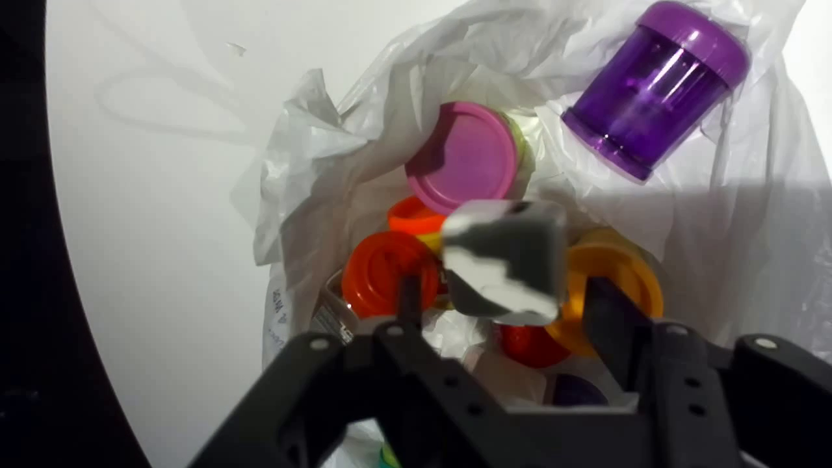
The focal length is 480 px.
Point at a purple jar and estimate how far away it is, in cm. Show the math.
Pixel: (656, 91)
Endpoints: (614, 55), (698, 122)
Apparent span = sqrt((698 - 614)^2 + (122 - 55)^2) = 107 px
Physical span ≈ 4.3 cm
Depth = focal length * physical span / apparent span = 480 * 4.3 / 107 = 19.3 cm
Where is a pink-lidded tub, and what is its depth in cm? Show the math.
Pixel: (465, 160)
Endpoints: (436, 212), (497, 113)
Apparent span = sqrt((497 - 436)^2 + (212 - 113)^2) = 116 px
Physical span ≈ 5.1 cm
Depth = focal length * physical span / apparent span = 480 * 5.1 / 116 = 21.1 cm
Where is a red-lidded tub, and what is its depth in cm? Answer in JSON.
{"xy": [383, 273], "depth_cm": 21.0}
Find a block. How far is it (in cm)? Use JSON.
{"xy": [506, 260], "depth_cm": 16.6}
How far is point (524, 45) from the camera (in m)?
0.18
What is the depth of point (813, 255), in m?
0.21
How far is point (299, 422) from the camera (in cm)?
9.2
